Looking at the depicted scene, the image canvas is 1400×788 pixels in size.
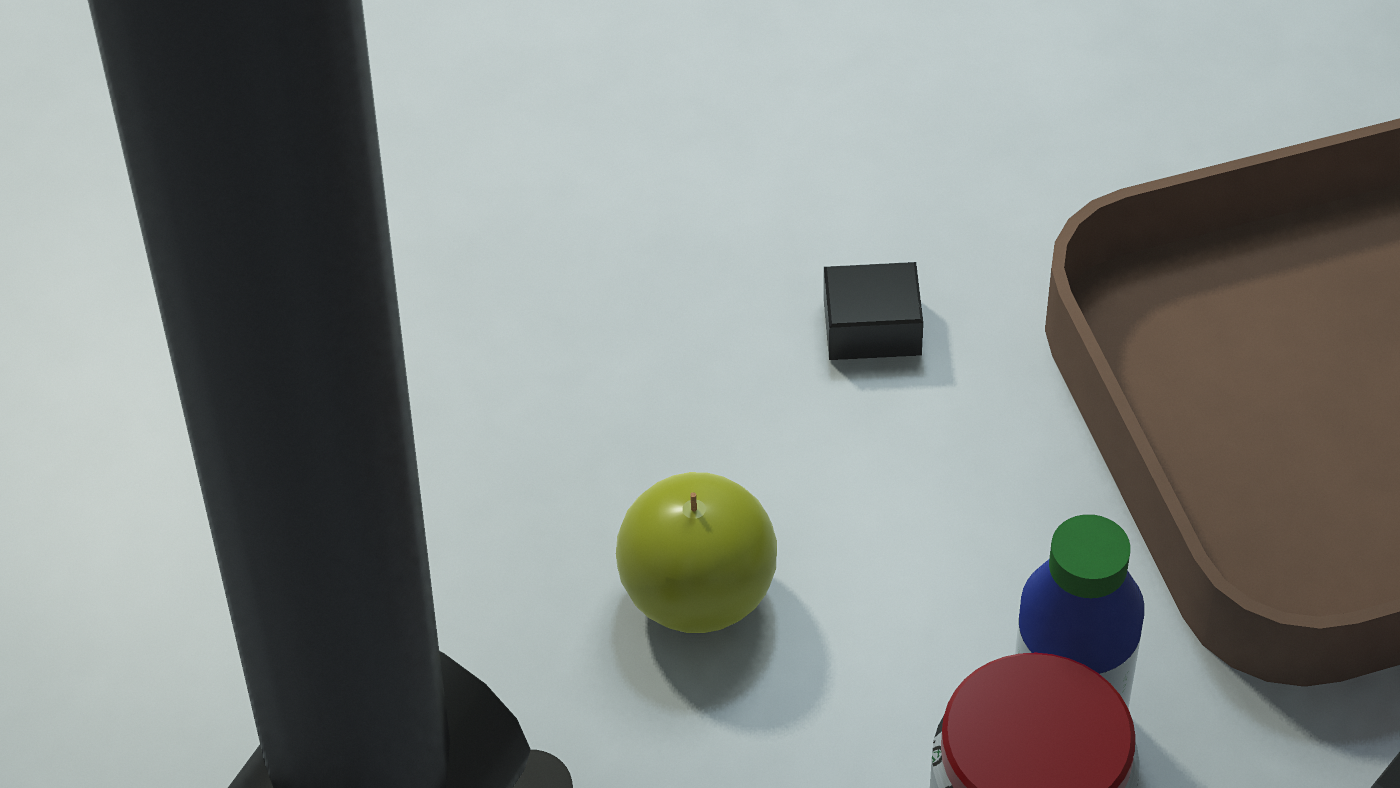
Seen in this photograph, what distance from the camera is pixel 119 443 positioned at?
1.248 metres

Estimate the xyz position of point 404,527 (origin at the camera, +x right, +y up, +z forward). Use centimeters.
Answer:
(-8.6, -3.9, 79.4)

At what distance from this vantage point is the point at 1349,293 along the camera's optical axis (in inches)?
50.21

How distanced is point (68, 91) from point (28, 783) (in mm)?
406

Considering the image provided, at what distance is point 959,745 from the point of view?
101.2cm

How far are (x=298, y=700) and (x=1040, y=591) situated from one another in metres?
0.334

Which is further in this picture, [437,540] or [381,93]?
[381,93]

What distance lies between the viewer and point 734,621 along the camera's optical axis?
115.2 cm

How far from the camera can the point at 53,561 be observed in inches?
47.56

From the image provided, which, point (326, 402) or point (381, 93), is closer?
point (326, 402)

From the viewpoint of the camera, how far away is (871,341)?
1.253 metres

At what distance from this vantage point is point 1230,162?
127.3 centimetres

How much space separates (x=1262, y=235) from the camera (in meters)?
1.299

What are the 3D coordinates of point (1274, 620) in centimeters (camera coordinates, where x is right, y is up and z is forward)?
(23.5, -9.3, 111.5)

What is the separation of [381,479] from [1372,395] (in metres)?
0.618

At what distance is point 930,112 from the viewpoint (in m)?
1.360

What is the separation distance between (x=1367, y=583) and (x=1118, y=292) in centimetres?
19.0

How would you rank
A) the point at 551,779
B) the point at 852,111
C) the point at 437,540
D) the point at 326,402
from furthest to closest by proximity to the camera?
the point at 852,111, the point at 437,540, the point at 551,779, the point at 326,402

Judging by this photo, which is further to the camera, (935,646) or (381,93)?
(381,93)

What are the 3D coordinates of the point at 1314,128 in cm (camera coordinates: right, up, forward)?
(30.3, 13.1, 134.5)

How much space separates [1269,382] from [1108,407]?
0.094 meters

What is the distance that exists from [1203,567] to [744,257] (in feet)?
0.951

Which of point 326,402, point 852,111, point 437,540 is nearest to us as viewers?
point 326,402
